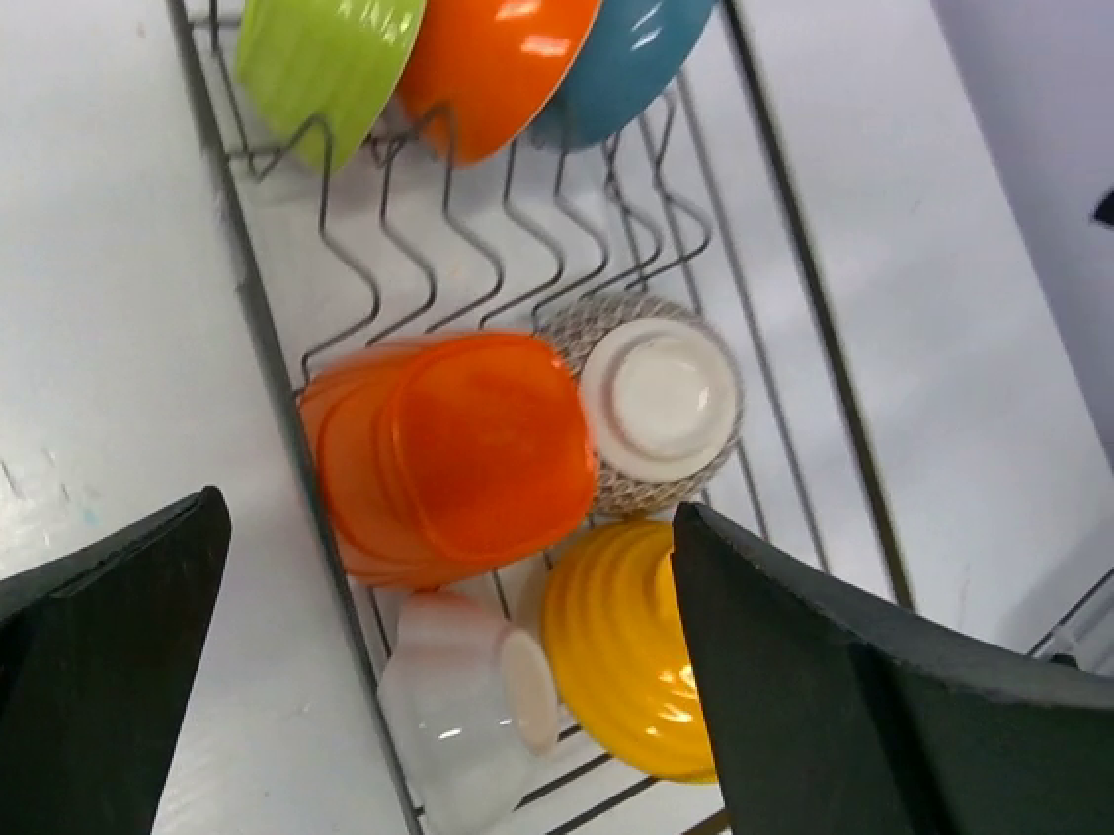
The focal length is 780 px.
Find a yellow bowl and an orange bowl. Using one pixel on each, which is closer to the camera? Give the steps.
Yellow bowl: pixel (615, 646), depth ≈ 32.2 cm
Orange bowl: pixel (510, 12), depth ≈ 28.7 cm
Comparison: 28.7 < 32.2
Answer: orange bowl
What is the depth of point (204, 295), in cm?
34.5
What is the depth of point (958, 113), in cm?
61.7
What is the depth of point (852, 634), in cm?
8.4
